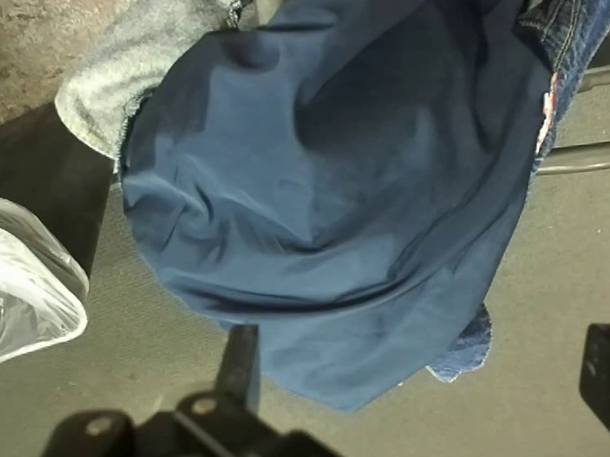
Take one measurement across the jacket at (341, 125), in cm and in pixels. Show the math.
Real size ≈ 23.4 cm
Endpoints: (183, 56), (524, 205)
Size in the image = √((524 − 183)² + (205 − 56)²) = 372 px
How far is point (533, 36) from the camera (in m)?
0.42
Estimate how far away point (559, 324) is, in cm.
182.2
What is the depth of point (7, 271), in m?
0.99
